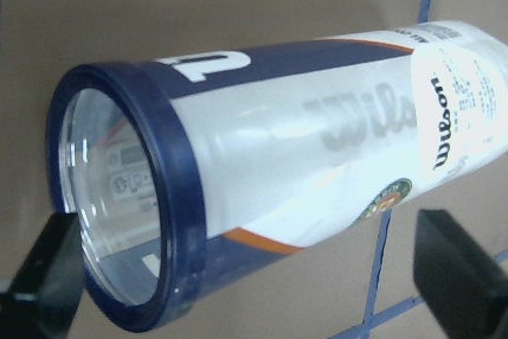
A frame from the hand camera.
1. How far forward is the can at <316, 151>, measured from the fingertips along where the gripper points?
1.1 cm
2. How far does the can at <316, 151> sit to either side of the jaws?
2.1 cm right
